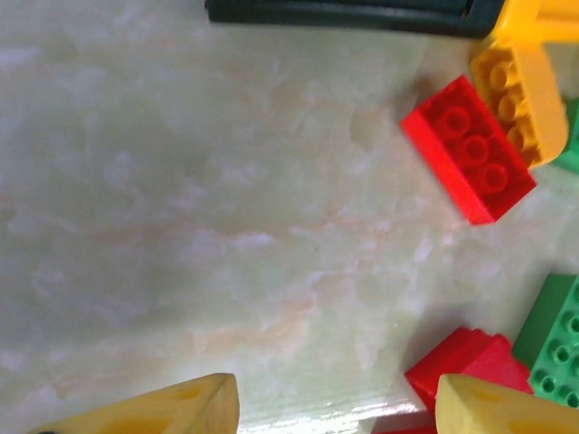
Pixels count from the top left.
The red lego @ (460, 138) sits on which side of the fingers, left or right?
Looks like right.

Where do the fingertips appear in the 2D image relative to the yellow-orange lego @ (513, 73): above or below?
The fingertips appear below the yellow-orange lego @ (513, 73) in the 2D image.

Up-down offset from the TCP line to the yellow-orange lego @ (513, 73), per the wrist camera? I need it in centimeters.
Nudge it 4.8 centimeters up.

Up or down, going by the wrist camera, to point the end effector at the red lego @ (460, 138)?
Move up in the image.

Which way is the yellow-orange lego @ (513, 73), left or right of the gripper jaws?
Right, judging by the image.

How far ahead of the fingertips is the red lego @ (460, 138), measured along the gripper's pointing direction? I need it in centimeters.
Roughly 12.3 centimeters ahead of the tips.

